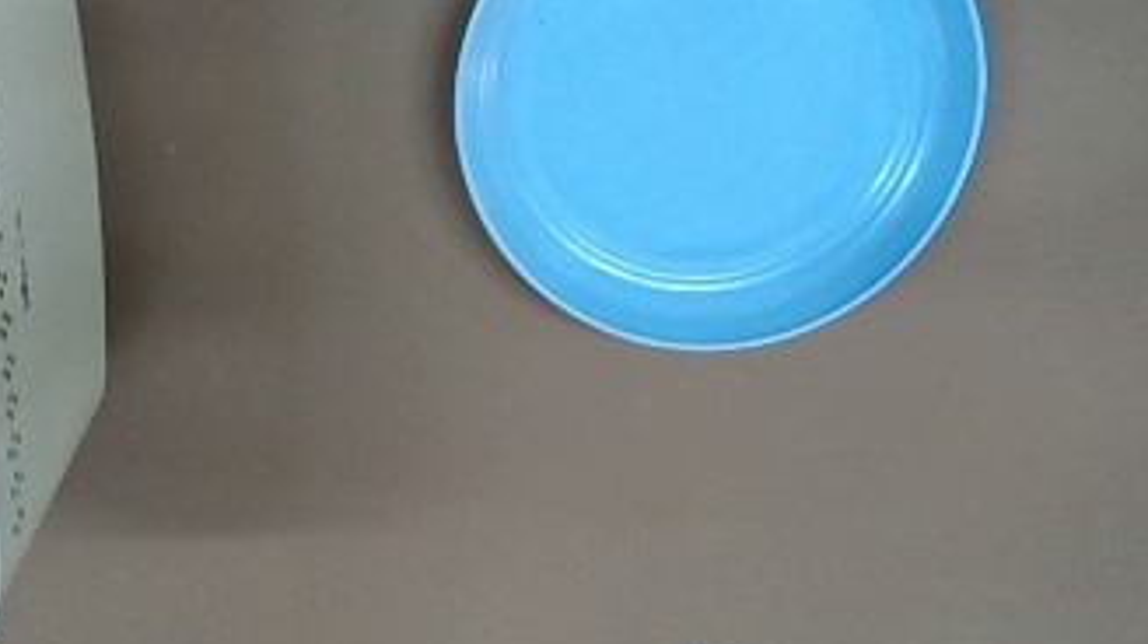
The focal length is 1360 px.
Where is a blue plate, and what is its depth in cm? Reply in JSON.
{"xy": [726, 50], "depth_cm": 52.0}
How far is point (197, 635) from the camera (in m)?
0.603
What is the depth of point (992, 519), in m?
0.582
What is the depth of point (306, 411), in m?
0.571
